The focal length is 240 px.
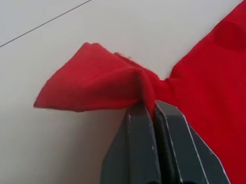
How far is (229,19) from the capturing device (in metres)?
0.206

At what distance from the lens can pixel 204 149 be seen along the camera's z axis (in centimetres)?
6.4

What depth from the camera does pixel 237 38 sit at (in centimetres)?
18.7

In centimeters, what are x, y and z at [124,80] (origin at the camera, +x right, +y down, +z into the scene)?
(0.0, -0.4, 8.7)

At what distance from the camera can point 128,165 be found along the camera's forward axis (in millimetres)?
60

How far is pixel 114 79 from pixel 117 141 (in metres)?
0.028

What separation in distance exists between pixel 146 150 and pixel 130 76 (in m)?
0.032

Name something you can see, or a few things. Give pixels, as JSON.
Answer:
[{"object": "t-shirt", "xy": [231, 101]}]

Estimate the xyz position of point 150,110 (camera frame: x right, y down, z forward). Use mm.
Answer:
(9, 6, 79)

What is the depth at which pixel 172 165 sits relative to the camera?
0.198ft

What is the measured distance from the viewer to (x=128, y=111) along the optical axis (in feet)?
0.250

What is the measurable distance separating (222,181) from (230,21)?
17.9 centimetres

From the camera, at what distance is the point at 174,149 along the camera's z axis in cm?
6.3

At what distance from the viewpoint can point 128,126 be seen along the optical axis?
0.227 feet
